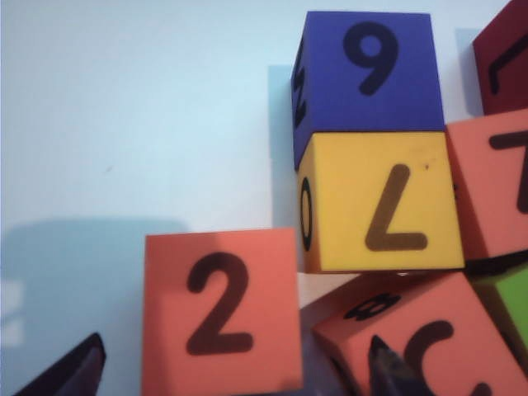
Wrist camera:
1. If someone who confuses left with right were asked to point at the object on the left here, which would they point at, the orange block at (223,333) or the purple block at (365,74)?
the purple block
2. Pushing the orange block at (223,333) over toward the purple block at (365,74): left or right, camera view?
right
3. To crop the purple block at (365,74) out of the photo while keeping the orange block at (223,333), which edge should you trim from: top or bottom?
top
